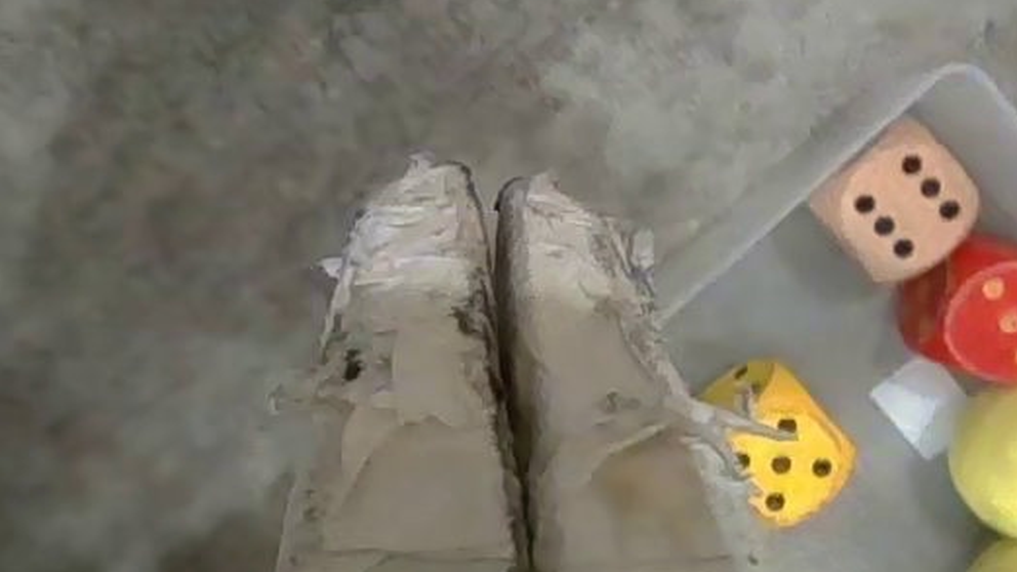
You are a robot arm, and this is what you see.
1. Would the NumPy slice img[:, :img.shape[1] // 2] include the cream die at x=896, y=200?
no
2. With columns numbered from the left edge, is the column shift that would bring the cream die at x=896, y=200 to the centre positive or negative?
negative
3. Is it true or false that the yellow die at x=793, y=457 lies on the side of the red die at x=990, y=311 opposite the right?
true
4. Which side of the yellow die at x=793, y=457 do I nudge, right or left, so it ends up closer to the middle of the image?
right
